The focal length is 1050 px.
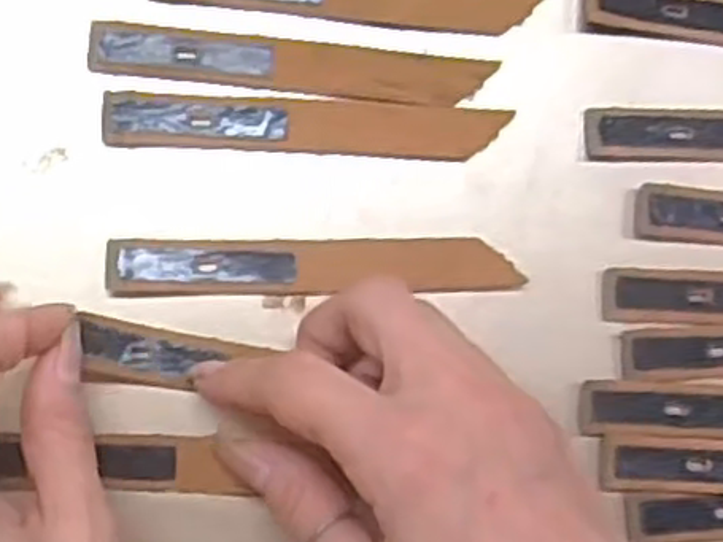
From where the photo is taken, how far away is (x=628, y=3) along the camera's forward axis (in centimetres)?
34.2

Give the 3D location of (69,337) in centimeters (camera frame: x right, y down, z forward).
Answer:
(-8.3, 1.9, 29.0)

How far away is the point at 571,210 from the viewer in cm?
33.8

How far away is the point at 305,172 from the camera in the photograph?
1.066 feet

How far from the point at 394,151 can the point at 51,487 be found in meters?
0.144

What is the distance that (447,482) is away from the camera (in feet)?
0.839

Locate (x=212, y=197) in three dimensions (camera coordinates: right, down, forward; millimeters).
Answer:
(-47, -23, 320)

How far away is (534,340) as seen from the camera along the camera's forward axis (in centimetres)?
33.2

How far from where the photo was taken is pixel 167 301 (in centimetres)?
31.9

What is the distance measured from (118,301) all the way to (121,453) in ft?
0.150

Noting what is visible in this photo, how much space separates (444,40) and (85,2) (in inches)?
4.49

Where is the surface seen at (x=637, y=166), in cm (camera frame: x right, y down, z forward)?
(8.6, -3.3, 33.8)

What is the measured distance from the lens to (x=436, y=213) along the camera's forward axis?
1.086 feet

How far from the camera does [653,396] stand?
33.4 centimetres

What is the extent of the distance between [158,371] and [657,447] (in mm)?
155

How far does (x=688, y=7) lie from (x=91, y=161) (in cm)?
19.8

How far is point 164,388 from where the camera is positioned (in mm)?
315

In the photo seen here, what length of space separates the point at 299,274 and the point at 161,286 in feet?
0.139
